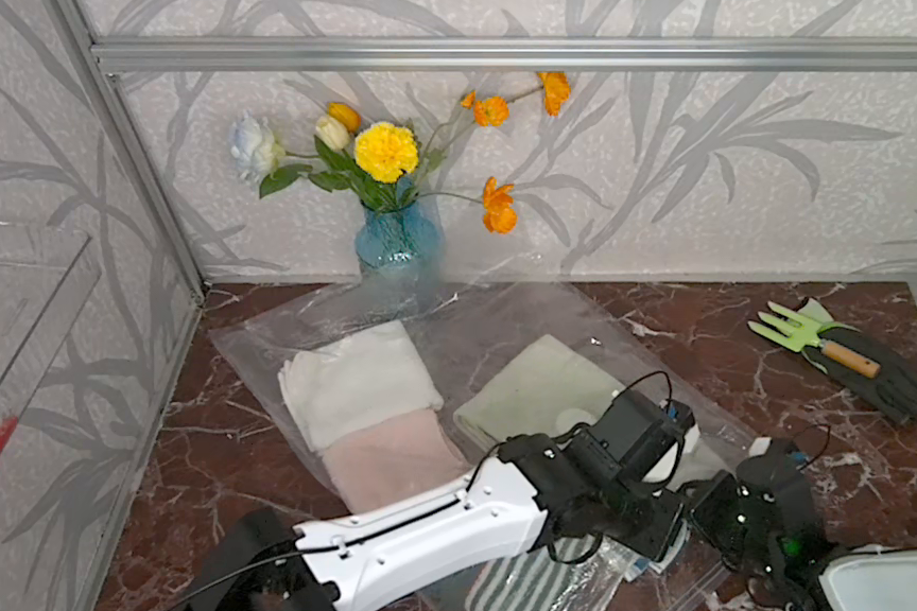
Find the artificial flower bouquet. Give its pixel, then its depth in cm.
(382, 163), 92.3 cm
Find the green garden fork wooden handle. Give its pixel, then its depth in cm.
(835, 352), 112.2 cm
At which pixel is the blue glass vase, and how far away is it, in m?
(393, 248), 1.128 m
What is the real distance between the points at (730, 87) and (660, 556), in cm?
63.5
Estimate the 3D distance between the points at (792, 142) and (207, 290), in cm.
91.5
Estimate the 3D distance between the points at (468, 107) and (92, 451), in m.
0.65
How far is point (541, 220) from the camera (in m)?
1.19
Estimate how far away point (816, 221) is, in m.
1.20
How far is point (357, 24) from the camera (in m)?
0.95
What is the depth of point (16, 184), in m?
0.86
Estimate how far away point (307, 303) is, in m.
1.11
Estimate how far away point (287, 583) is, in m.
0.50
